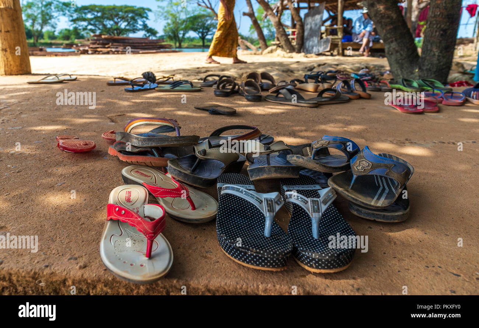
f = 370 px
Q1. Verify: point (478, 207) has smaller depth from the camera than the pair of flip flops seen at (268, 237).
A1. nope

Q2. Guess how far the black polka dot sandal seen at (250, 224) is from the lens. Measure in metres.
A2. 0.701 metres

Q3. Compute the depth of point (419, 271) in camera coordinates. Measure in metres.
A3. 0.626 metres

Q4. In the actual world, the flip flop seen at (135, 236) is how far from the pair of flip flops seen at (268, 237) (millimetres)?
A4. 243 millimetres

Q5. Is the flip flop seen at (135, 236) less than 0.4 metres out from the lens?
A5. nope

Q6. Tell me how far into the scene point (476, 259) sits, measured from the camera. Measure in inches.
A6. 25.6 inches

